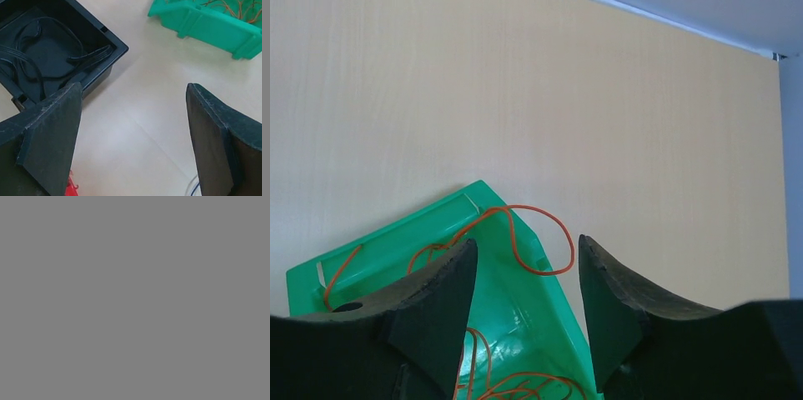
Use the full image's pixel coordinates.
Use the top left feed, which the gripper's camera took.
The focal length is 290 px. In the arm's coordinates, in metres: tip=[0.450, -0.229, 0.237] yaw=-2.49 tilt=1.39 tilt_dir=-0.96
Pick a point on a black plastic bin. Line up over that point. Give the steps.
Black plastic bin: pixel (39, 49)
Spot straight below the gripper: (107, 158)
Offset right in the picture ≈ -0.095 m
Offset up in the picture ≈ 0.131 m
Picture right, in the arm's axes = (cos(yaw), sin(yaw)) = (cos(-2.49), sin(-2.49)) = (-0.795, -0.606)
Picture up, in the arm's axes = (-sin(yaw), cos(yaw)) = (0.606, -0.795)
Move = offset right × picture right + offset up × picture up = -0.095 × (-0.795, -0.606) + 0.131 × (0.606, -0.795) = (0.155, -0.047) m
New position = tip + move = (0.450, -0.229) + (0.155, -0.047) = (0.605, -0.276) m
Length of the move = √(0.155² + (-0.047)²) = 0.162 m
Lined up to begin with (within 0.02 m)? 0.162 ≥ 0.02, so no
